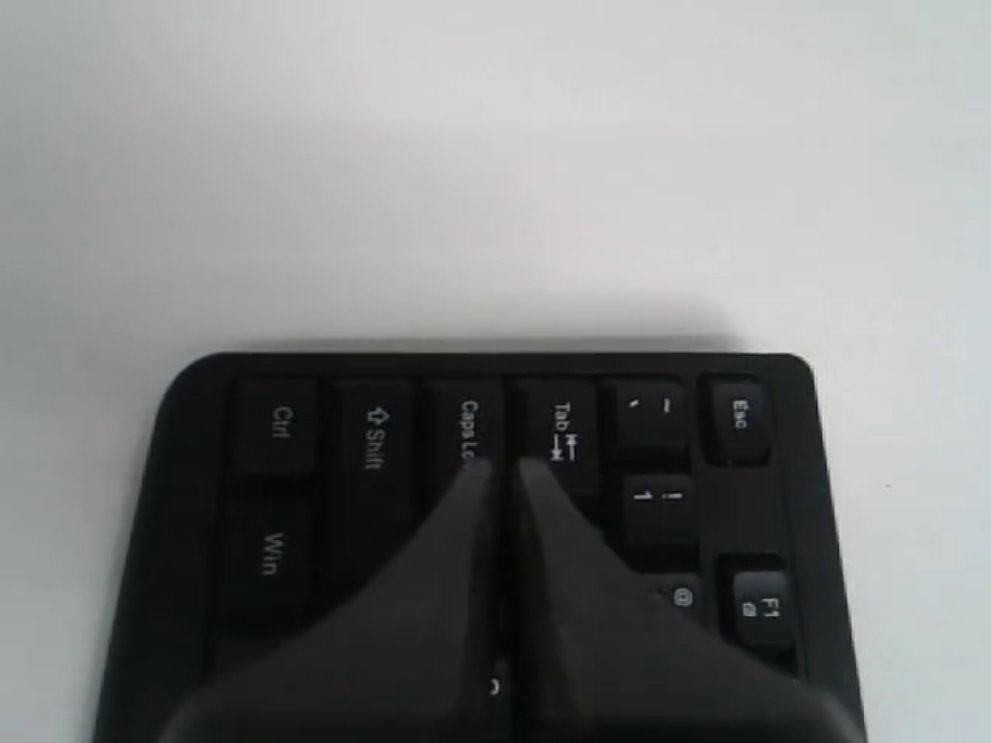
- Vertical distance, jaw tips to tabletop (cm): 4.9
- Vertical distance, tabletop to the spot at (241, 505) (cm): 1.7
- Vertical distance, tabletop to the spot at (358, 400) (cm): 1.9
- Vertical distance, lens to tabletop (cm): 17.2
